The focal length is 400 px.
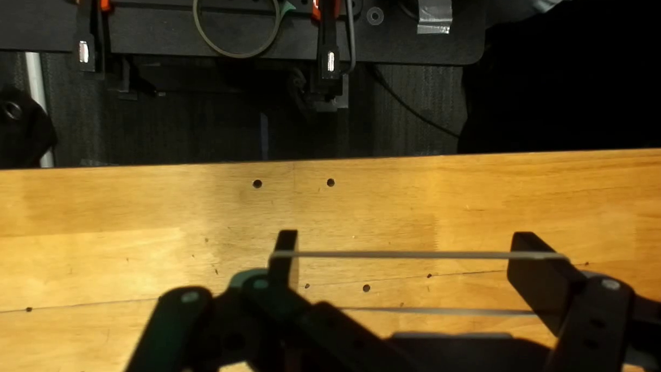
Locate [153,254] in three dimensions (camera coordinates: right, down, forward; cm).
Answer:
(-19.2, 7.5, 43.1)

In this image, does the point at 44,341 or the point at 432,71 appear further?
the point at 432,71

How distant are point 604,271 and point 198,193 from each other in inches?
20.48

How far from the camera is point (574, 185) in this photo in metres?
0.502

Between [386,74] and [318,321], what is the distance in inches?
55.28

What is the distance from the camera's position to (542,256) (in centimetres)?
13.7

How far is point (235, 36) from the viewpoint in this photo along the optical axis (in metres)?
0.444

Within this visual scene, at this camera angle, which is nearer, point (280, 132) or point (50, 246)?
point (50, 246)

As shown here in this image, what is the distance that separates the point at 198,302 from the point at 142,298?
383mm

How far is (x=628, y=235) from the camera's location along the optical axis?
0.521m

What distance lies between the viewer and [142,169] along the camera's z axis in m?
0.421

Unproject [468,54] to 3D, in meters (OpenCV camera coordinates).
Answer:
(0.167, -0.161, 0.487)

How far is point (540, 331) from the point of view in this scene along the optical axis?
523 millimetres

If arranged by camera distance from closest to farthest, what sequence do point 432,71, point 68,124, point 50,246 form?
point 50,246 → point 68,124 → point 432,71

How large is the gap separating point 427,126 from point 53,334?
1.291 metres

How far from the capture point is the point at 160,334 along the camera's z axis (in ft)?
0.303

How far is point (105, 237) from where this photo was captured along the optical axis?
422 mm

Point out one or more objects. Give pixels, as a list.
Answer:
- rubber band (404,254)
